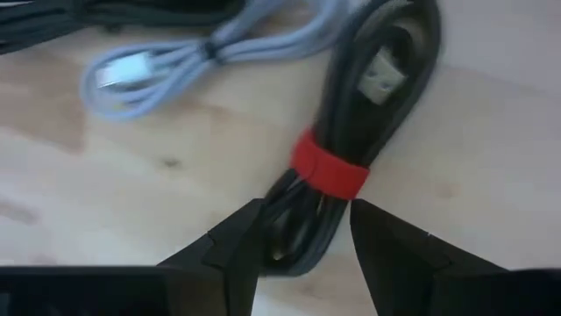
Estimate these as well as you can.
Operator: Compute the distance from the fingertips to the red strap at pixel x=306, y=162. In mm, please.
Robot: Approximately 18mm.
